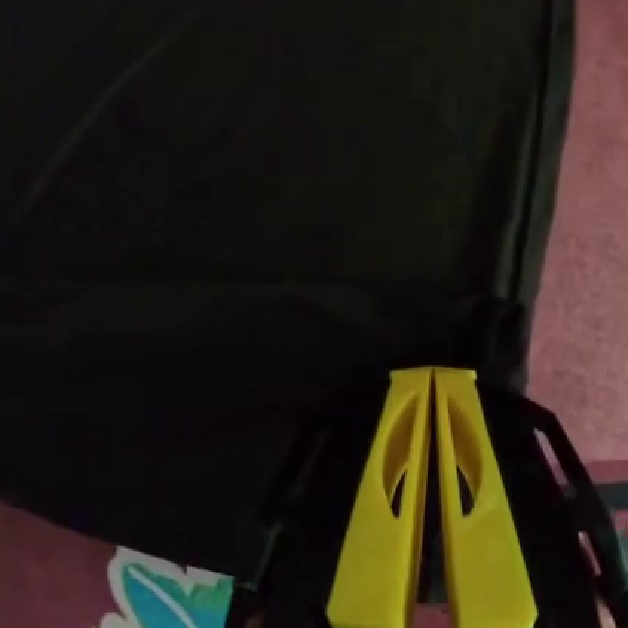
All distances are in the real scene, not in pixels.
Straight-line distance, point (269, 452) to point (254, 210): 4.9 inches.
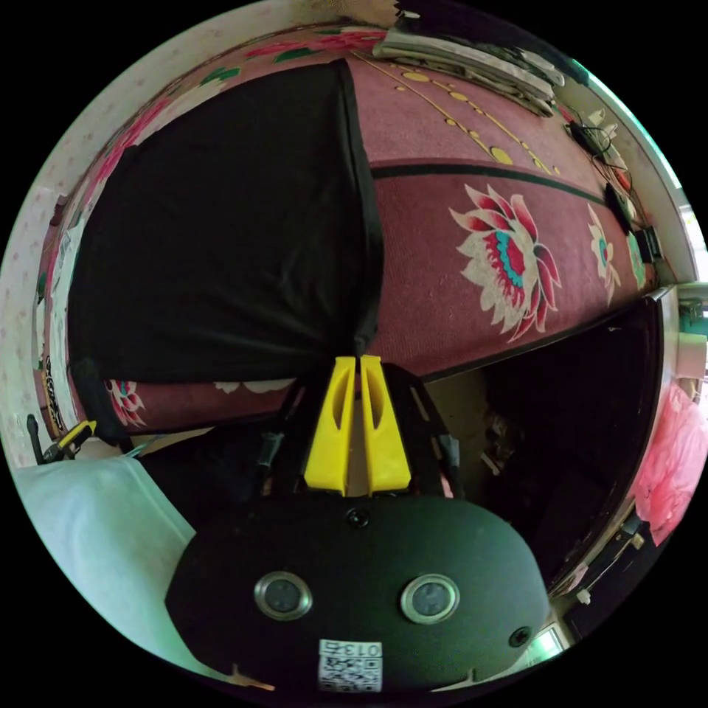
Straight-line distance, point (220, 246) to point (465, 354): 11.5 inches.
